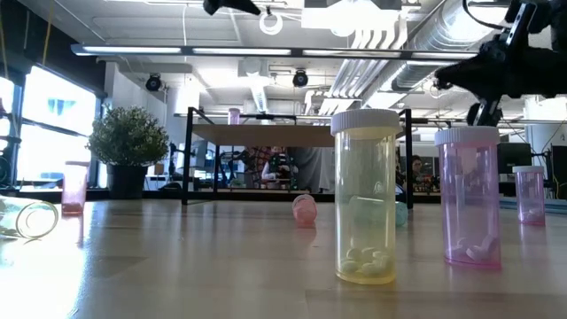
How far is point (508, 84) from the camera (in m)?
0.407
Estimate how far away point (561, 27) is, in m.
0.390
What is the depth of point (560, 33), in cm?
39.0
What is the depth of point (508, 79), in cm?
38.6
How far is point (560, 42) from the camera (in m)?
0.403
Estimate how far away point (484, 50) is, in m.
0.401
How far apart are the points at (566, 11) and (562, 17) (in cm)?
0.7
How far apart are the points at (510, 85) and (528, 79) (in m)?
0.028
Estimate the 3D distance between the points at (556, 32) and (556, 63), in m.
0.068
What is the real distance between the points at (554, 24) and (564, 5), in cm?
2.3
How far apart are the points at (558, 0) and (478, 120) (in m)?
0.181
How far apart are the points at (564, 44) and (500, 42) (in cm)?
7.4
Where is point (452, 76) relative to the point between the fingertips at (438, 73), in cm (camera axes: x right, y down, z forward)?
1.4, 0.8, -1.0
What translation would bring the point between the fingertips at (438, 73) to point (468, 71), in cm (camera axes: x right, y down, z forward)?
2.8, 0.4, -2.2
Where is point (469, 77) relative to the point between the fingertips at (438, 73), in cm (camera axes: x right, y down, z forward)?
3.9, 0.8, -0.8
